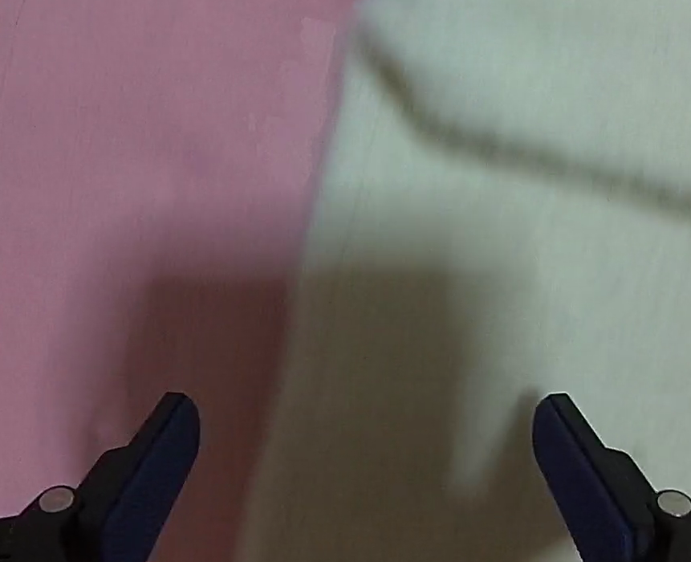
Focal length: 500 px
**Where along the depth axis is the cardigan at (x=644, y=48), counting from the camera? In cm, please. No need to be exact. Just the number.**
11

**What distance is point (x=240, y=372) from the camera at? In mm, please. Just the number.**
142

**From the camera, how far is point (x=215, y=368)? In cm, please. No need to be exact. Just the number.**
14

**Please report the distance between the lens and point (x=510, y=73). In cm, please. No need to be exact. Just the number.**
12

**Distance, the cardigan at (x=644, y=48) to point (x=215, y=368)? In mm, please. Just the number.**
156

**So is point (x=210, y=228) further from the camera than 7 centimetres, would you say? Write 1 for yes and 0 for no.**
1

